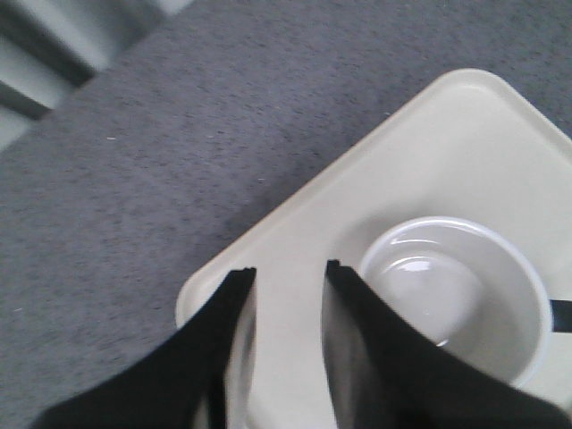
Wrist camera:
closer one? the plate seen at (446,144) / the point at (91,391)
point at (91,391)
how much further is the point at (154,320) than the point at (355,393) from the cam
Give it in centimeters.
25.1
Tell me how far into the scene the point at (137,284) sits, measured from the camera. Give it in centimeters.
34.4
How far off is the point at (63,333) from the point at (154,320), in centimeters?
7.5
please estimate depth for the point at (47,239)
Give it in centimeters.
36.7
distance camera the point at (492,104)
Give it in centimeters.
32.9
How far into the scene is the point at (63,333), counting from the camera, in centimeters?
34.4
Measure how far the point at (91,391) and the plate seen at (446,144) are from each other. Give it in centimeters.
30.9
